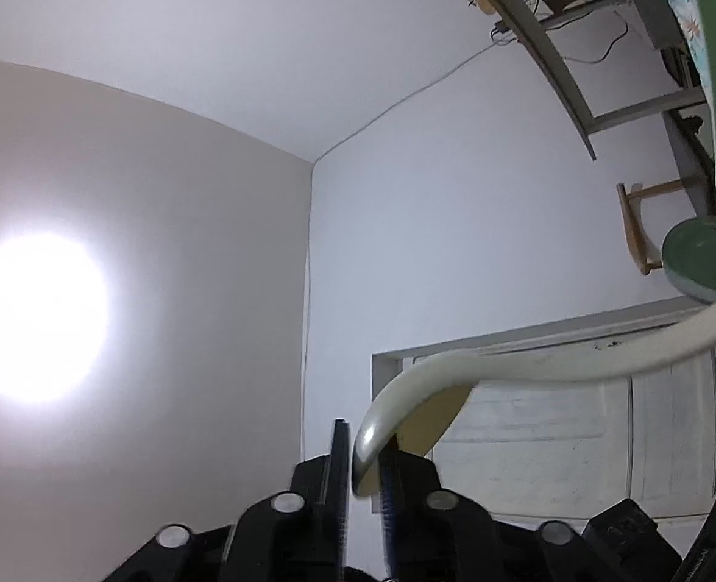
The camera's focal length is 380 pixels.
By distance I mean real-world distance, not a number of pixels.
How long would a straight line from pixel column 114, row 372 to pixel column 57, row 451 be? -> About 54.1 centimeters
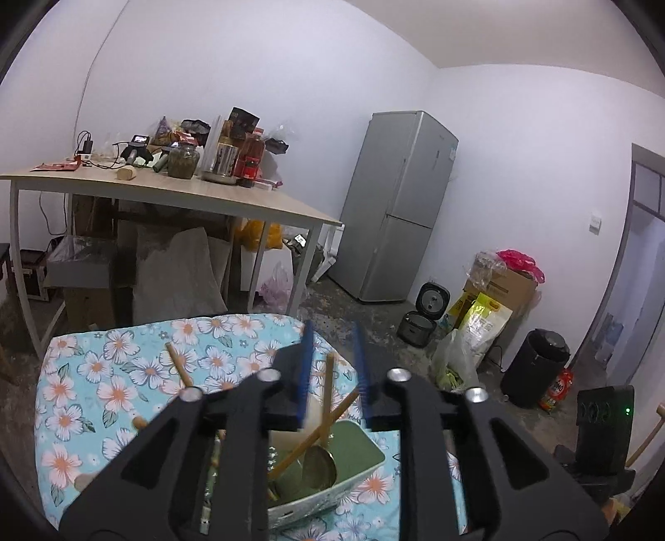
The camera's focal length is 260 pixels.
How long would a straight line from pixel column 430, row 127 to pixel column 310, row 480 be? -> About 218.1 centimeters
